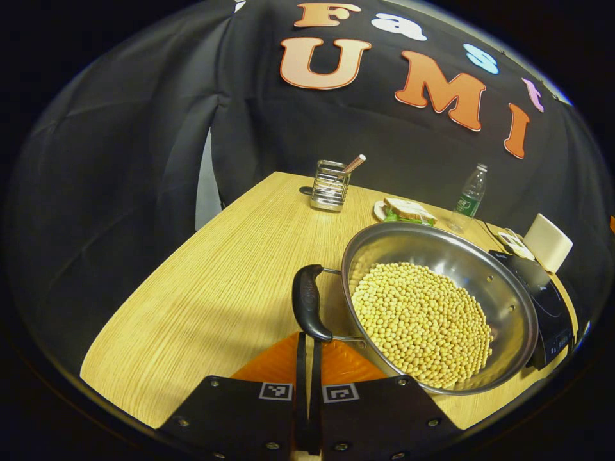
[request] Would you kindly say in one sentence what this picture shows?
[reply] It shows a fisheye view of a gripper at the handle of a metal pan full of pale yellow, bean-like pieces on a wooden table, in front of a black backdrop with colourful letters.
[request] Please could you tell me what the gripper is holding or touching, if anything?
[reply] The gripper appears to be at the black handle of the metal pan, though it isn't clear whether it has a grip on it.
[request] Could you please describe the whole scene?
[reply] A gripper reaches over a light wooden table towards a large metal pan filled with pale yellow, bean-like pieces. Further back on the table are a metal holder with something sticking out of it, a sandwich, a clear bottle with a green label and, on the right, a flat black appliance with a white object near it. Black fabric hangs behind the table, with colourful letters spelling "Fast UMI".
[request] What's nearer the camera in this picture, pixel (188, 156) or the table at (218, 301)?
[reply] The table at (218, 301), I think.
